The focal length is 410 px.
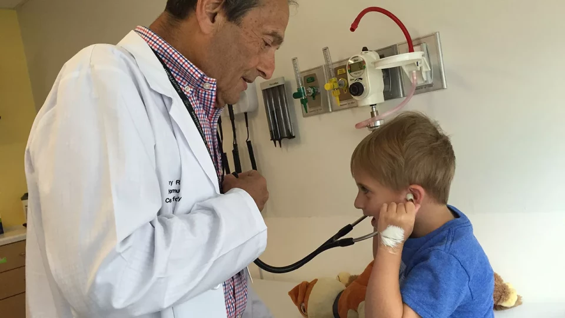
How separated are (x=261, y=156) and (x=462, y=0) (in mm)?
1138

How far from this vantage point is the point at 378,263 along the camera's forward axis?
38.9 inches

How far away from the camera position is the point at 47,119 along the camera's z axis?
72 cm

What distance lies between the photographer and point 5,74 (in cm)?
325

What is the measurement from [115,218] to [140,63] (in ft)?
1.19

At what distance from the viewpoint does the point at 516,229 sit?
1380 mm

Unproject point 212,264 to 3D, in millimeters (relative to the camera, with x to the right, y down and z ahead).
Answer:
(-126, 188, 741)

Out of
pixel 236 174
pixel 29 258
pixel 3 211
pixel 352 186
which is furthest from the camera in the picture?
pixel 3 211

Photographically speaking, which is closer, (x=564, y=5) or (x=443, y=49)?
(x=564, y=5)

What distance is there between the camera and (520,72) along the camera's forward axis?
1293 millimetres

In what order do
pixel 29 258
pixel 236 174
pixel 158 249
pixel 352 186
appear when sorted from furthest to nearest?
pixel 352 186 > pixel 236 174 > pixel 29 258 > pixel 158 249

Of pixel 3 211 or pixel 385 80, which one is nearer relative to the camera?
pixel 385 80

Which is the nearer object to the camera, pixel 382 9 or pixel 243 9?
pixel 243 9

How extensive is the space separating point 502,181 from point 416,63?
1.59 feet

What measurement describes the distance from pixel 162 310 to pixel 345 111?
118 centimetres

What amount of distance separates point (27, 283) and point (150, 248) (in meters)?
0.37

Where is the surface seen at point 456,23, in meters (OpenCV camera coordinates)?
(0.58, -0.45, 1.38)

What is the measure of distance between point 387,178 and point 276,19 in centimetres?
48

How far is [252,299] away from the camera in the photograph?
120cm

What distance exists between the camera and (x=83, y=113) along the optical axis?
2.28 ft

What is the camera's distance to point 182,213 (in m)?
0.82

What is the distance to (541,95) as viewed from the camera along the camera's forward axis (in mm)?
1271

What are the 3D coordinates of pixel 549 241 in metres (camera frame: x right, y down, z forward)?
(0.86, 0.27, 1.33)
